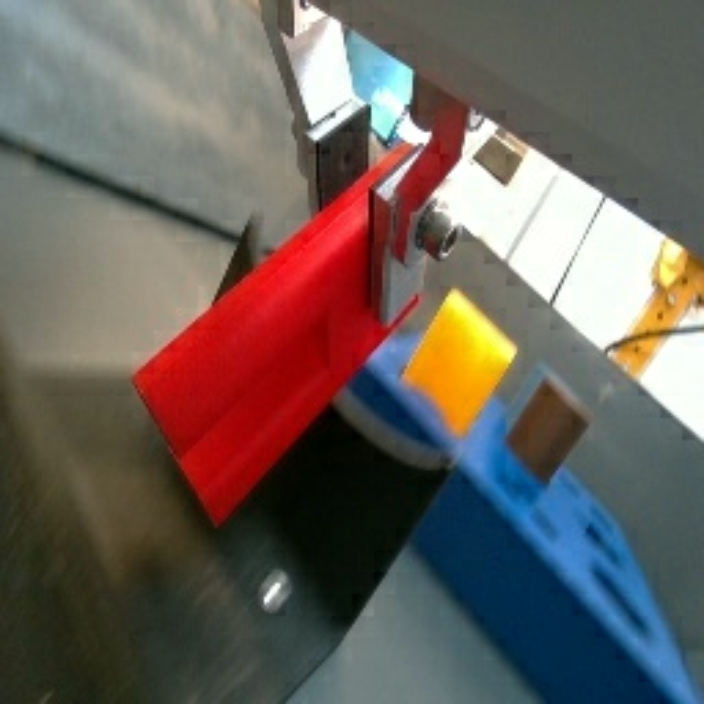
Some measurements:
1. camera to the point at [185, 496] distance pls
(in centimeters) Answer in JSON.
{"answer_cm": 15.9}
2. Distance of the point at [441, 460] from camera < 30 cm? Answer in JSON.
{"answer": true}
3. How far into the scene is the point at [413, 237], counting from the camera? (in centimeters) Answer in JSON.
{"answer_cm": 12.2}
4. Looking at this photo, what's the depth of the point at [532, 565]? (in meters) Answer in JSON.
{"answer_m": 0.226}
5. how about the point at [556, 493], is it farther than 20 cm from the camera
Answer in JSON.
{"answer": true}
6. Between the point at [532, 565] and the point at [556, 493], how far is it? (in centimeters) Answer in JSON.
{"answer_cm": 12.5}
